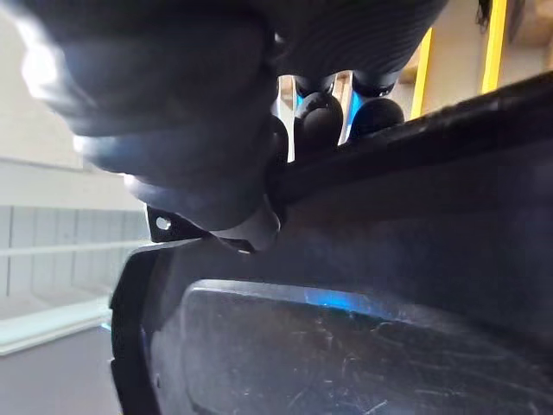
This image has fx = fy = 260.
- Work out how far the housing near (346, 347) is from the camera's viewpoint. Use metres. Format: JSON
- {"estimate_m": 0.102}
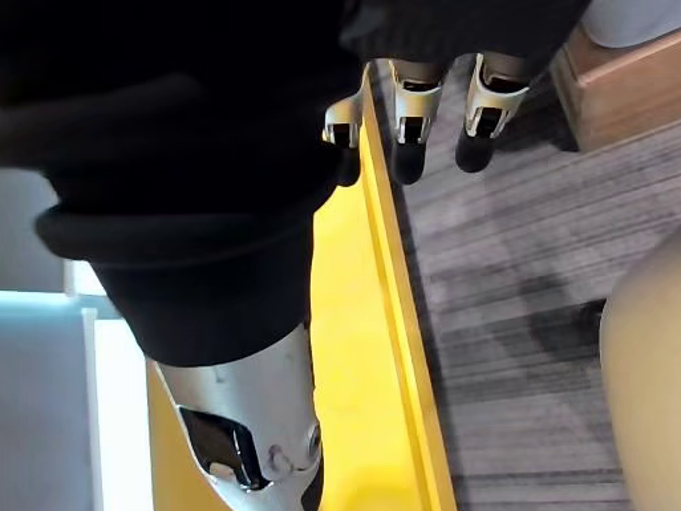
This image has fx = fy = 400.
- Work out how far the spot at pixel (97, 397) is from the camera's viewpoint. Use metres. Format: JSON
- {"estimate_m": 0.917}
